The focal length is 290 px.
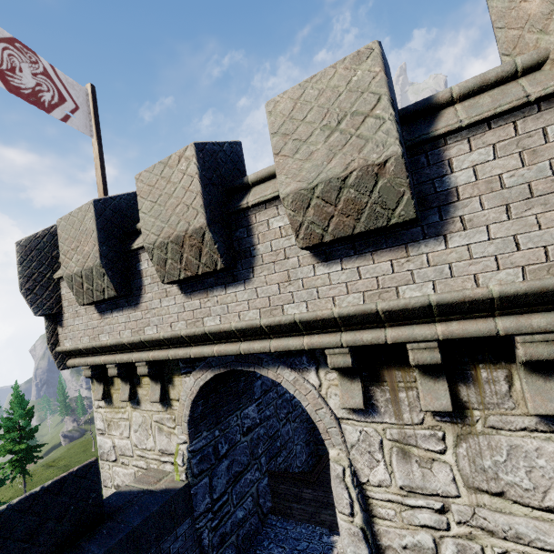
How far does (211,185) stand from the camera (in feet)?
13.7

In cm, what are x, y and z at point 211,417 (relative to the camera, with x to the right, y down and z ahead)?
(-135, 288, 604)

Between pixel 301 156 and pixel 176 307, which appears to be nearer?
pixel 301 156

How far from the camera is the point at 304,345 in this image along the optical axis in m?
3.88

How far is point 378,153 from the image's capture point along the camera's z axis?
2828 millimetres

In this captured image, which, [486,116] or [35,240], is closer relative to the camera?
[486,116]

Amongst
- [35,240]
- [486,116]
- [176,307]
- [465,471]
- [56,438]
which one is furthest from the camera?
[56,438]

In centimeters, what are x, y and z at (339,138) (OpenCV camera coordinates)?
(65, -145, 302)

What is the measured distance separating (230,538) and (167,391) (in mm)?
3252

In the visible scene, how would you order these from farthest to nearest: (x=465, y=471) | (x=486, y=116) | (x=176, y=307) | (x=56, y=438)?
(x=56, y=438) > (x=176, y=307) > (x=465, y=471) > (x=486, y=116)

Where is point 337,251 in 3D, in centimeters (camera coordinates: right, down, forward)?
(75, -32, 357)

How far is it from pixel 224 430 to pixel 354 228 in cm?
533

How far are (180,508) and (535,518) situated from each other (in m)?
5.12

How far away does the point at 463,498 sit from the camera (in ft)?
11.0

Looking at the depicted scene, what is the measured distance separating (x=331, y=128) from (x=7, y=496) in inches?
2144

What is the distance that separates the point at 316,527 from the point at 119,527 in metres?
10.4

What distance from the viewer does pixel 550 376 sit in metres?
2.87

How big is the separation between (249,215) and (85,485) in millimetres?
4856

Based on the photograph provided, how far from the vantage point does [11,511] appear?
3811 mm

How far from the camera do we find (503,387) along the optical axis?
3.15m

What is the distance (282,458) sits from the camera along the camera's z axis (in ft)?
34.9

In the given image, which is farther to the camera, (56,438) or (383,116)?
(56,438)

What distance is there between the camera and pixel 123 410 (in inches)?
259
